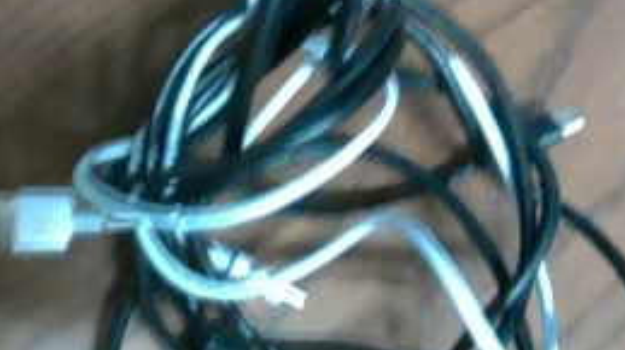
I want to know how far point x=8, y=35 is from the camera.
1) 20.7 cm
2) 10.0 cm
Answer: 1)
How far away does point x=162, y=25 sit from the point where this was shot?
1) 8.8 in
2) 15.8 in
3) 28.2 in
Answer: 1)
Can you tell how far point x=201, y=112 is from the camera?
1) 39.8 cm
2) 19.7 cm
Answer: 2)
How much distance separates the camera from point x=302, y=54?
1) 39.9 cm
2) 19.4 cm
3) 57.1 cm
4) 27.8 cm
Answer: 2)
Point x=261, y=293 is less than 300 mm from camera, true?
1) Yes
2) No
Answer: 1)
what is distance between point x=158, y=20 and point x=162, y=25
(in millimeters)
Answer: 2 mm
